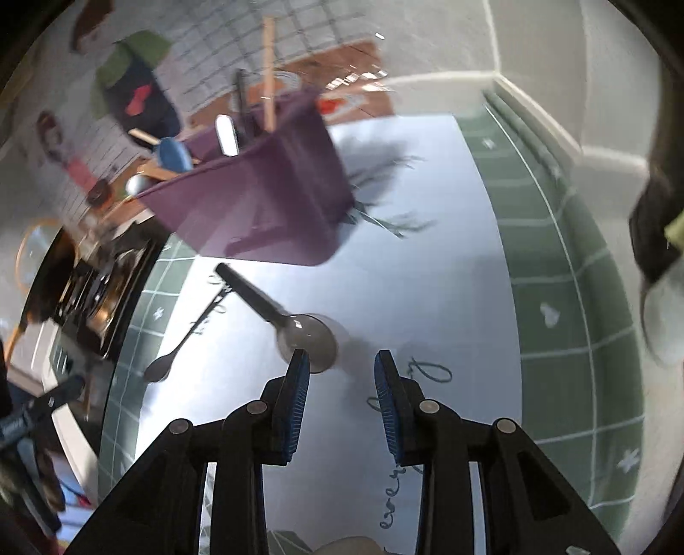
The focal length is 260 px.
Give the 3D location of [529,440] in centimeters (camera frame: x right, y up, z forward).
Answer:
(5.7, -4.6, 5.5)

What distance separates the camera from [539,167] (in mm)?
151

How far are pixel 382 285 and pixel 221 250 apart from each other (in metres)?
0.15

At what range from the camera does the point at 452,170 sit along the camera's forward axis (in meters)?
0.20

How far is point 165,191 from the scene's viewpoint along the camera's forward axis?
6.14 inches

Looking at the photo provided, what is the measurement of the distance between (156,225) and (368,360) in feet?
1.44

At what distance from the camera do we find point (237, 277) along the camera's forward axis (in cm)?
21.8

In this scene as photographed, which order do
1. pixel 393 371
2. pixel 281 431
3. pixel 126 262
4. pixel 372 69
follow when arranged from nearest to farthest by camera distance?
pixel 281 431 < pixel 393 371 < pixel 372 69 < pixel 126 262

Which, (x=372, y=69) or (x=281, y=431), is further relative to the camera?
(x=372, y=69)

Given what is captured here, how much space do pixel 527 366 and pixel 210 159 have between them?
30.5cm

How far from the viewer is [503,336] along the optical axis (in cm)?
12.5

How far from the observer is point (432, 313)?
0.15 meters

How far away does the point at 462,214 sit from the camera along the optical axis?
17.5 cm

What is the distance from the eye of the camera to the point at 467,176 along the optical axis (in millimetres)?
195

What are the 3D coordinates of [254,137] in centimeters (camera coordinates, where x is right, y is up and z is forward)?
(-7.1, 12.4, 17.9)

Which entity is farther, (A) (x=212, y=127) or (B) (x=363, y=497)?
(A) (x=212, y=127)

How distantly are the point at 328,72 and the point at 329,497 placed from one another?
1.357 ft

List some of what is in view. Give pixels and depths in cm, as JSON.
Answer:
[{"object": "large spoon", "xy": [295, 328], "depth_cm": 16.8}, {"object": "smaller spoon", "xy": [161, 366], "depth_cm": 20.0}]
